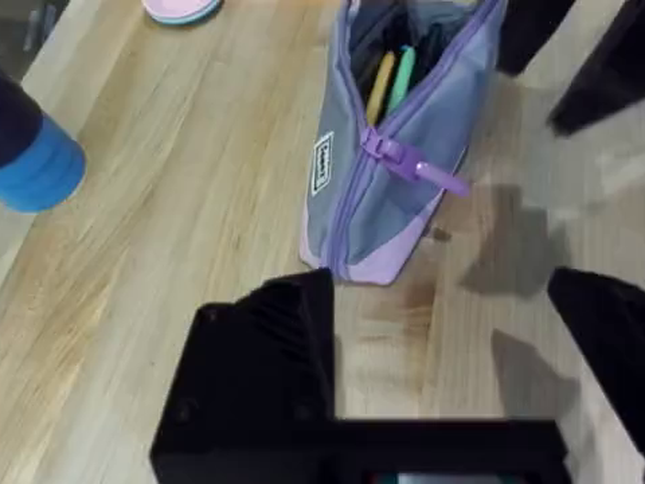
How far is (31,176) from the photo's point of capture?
14.55 inches

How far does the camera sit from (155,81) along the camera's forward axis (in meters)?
0.446

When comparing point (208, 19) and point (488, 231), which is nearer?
point (488, 231)

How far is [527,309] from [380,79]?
0.643ft

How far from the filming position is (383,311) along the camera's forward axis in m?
0.326

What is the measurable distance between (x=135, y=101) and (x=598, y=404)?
1.392ft

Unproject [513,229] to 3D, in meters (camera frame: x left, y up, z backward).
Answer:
(-0.133, 0.009, -0.338)

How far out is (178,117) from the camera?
42.4cm

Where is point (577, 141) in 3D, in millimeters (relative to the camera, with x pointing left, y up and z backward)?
(-189, 74, -361)

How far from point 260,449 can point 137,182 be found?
1.130 ft

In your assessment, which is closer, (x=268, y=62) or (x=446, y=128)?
(x=446, y=128)

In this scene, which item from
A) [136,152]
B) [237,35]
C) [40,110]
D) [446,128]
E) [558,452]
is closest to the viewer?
[558,452]

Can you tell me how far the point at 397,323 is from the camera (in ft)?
1.053

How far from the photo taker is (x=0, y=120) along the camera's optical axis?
1.098 ft

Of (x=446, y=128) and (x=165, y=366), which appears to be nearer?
(x=446, y=128)

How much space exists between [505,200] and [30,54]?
179.5cm

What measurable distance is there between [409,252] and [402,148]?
0.270ft

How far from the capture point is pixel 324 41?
17.31 inches

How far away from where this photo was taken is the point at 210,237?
36.9 centimetres

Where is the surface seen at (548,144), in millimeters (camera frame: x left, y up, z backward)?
(-169, 73, -364)

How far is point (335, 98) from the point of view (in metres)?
0.309

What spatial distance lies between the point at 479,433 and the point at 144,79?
44.4 centimetres

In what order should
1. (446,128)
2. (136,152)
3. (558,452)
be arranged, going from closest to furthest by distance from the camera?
1. (558,452)
2. (446,128)
3. (136,152)
